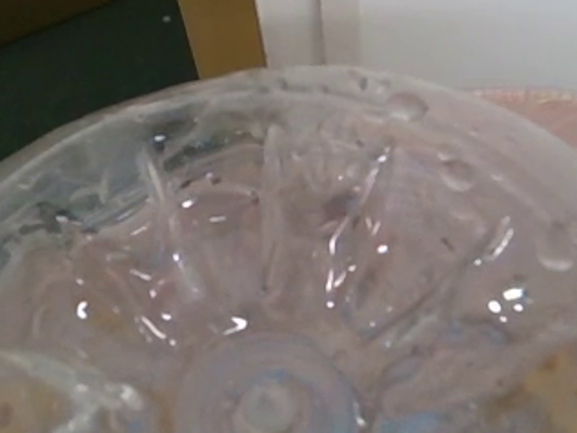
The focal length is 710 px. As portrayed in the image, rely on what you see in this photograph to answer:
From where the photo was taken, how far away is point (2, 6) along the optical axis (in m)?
1.82

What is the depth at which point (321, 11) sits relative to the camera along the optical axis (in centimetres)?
43.4

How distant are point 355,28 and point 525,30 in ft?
0.36

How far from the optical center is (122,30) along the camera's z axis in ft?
6.27

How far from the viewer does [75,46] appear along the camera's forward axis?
190.0 cm

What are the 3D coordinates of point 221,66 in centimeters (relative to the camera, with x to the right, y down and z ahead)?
(-4.5, -10.1, 47.0)

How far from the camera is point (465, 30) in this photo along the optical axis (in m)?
0.45

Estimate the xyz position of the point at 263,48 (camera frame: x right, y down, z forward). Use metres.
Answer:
(-0.017, -0.111, 0.459)

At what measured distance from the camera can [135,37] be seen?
1.89 metres

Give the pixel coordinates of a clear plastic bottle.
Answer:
(288, 406)

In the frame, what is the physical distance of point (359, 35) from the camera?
453 millimetres

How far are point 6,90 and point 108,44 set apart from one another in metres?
0.29

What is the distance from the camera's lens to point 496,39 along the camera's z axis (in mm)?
453
